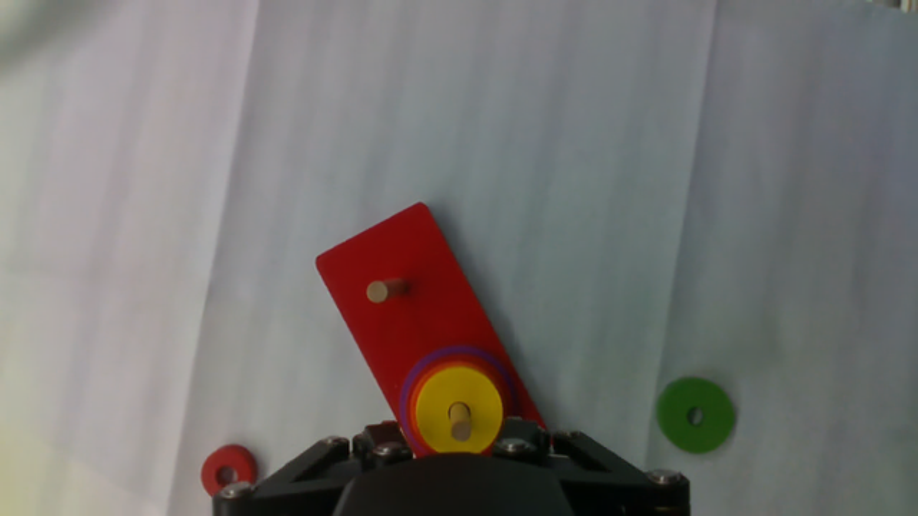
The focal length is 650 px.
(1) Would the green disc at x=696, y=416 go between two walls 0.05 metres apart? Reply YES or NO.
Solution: YES
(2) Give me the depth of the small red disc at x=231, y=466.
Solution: Approximately 0.301 metres
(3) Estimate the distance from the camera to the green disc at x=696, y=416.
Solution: Approximately 0.304 metres
